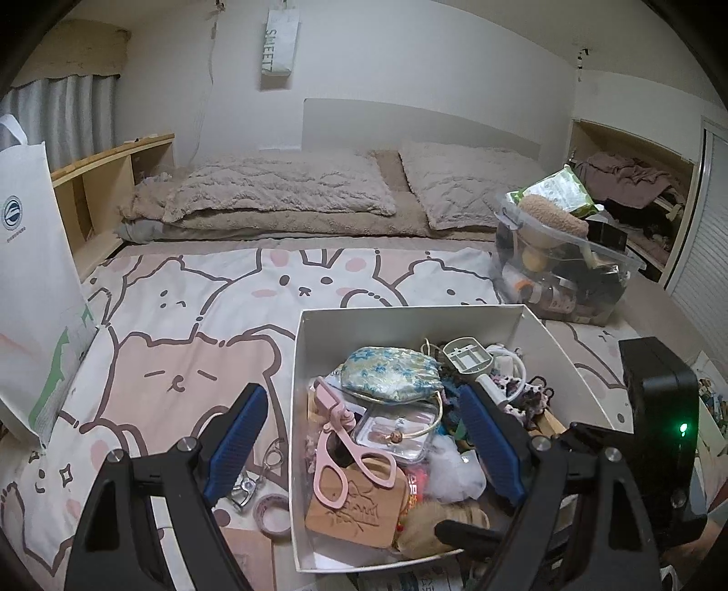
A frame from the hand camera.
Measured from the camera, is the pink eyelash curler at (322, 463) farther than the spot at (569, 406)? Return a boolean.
false
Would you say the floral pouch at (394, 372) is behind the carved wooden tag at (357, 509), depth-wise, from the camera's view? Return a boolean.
true
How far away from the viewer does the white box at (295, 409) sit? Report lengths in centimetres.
21.5
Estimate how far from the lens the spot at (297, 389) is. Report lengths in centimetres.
24.4
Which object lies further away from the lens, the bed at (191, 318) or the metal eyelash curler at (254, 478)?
bed
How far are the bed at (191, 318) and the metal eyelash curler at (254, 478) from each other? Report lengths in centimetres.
30.8
